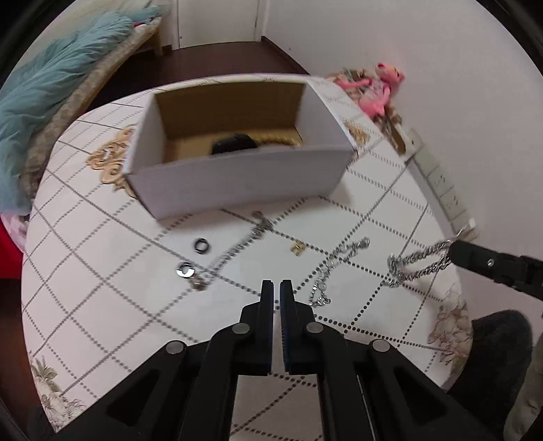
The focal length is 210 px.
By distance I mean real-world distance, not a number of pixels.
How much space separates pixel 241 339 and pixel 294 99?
247mm

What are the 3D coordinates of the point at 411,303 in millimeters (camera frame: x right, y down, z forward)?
(142, 82, 170)

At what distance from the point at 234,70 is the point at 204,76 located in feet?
0.732

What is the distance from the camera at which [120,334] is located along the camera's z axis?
127 millimetres

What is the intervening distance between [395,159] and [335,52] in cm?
100.1

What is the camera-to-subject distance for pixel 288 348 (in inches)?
2.72

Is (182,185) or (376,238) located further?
(376,238)

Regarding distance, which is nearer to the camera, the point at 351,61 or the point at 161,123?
the point at 161,123

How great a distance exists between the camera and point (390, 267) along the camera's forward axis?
187 millimetres

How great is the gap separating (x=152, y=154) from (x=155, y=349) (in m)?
0.171

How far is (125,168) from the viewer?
12.1 cm

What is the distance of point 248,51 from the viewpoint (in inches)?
57.88

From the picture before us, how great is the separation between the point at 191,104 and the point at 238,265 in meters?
0.178

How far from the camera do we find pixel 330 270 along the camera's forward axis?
0.588ft

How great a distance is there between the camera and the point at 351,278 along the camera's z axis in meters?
0.177

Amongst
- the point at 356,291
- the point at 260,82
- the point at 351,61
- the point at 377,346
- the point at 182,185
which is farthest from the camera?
the point at 351,61

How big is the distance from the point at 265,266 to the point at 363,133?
0.822 feet

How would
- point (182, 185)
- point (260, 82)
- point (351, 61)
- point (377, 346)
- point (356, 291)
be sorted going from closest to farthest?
1. point (377, 346)
2. point (182, 185)
3. point (356, 291)
4. point (260, 82)
5. point (351, 61)

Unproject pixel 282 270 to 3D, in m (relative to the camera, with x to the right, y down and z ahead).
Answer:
(0.009, 0.042, 0.174)

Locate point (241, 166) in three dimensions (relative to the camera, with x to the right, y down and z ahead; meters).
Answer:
(-0.021, -0.038, 0.147)

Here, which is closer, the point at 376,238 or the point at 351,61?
the point at 376,238

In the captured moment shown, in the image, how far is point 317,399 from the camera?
123mm

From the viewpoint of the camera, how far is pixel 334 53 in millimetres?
844
